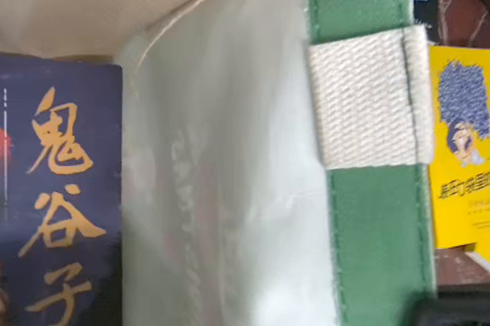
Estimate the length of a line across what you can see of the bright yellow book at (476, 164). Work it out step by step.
True size ≈ 20.8 cm
Edges: (465, 48), (483, 237)
Size in pixels = √((483 − 465)² + (237 − 48)²) = 190 px
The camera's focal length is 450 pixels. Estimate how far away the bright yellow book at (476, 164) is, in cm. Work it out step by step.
Distance = focal length × true size / size in pixels = 450 × 20.8 / 190 = 49.3 cm
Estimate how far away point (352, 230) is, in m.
0.149
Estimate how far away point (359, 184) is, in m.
0.145
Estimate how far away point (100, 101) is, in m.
0.268
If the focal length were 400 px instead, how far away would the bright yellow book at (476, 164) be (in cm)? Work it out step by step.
Distance = focal length × true size / size in pixels = 400 × 20.8 / 190 = 43.8 cm
